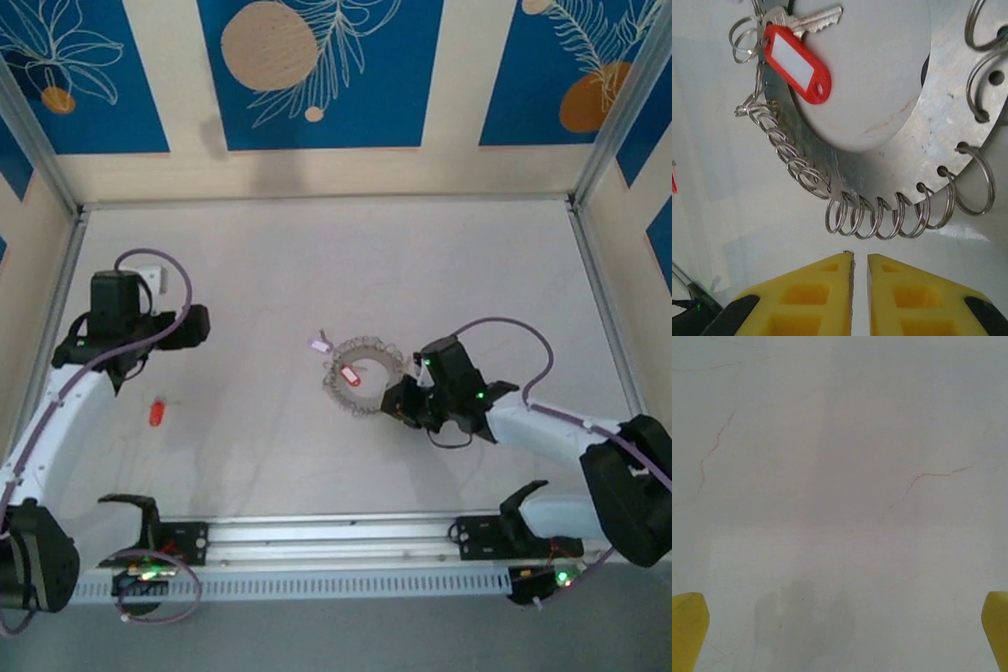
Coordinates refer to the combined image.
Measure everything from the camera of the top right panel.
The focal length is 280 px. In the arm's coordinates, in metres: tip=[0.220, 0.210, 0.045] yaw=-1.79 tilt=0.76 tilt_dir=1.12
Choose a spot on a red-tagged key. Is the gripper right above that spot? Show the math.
Red-tagged key: at (796, 64)
Spot straight below the gripper: (909, 232)
Error right in the picture ≈ -0.065 m
Error up in the picture ≈ 0.067 m
Picture right, in the arm's axes = (cos(yaw), sin(yaw)) = (cos(-1.79), sin(-1.79)) = (-0.217, -0.976)
Picture up, in the arm's axes = (-sin(yaw), cos(yaw)) = (0.976, -0.217)
Move = error right × picture right + error up × picture up = -0.065 × (-0.217, -0.976) + 0.067 × (0.976, -0.217) = (0.079, 0.049) m
New position = tip + move = (0.220, 0.210) + (0.079, 0.049) = (0.299, 0.259) m
Distance to move = √(0.079² + 0.049²) = 0.093 m
Lined up (within 0.02 m)? 0.093 ≥ 0.02, so no
